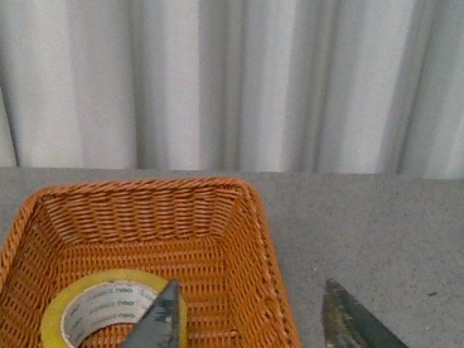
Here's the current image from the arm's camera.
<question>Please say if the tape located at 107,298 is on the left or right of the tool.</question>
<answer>Left</answer>
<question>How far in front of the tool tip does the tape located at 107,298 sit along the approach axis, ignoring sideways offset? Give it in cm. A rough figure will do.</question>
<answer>Approximately 24 centimetres</answer>
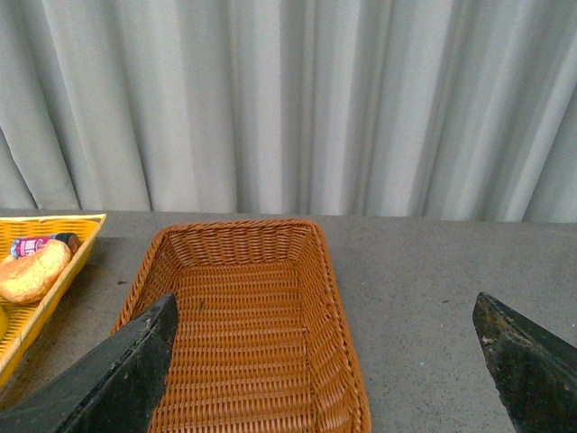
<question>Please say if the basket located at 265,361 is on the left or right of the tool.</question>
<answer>Left</answer>
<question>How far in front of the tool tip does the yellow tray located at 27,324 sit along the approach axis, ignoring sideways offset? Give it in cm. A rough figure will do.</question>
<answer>Approximately 20 centimetres</answer>
